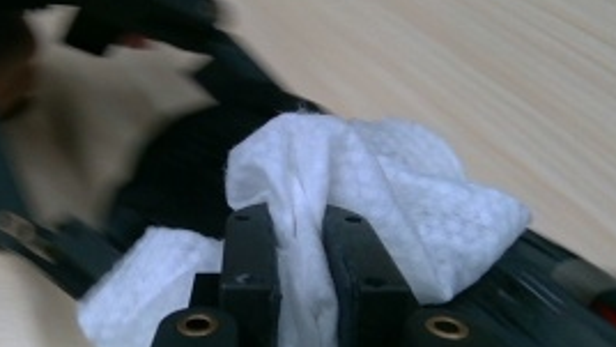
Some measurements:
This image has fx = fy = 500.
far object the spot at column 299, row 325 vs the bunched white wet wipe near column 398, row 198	the bunched white wet wipe near column 398, row 198
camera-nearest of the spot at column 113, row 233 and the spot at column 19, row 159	the spot at column 113, row 233
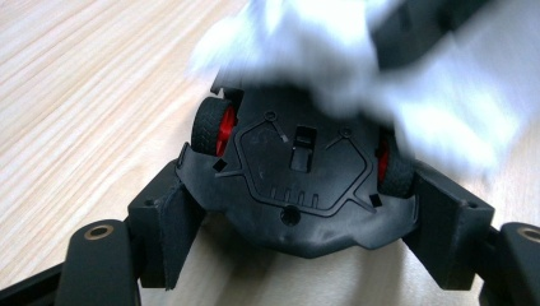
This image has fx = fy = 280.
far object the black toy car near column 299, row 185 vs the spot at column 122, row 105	the spot at column 122, row 105
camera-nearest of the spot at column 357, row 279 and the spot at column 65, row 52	the spot at column 357, row 279
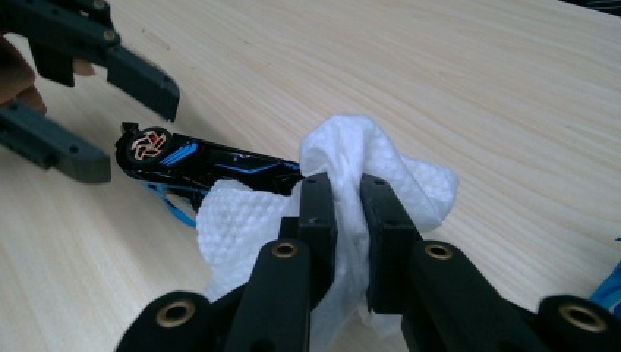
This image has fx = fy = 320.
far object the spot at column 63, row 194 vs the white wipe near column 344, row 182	the spot at column 63, row 194
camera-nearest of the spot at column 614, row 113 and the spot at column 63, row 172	the spot at column 63, row 172
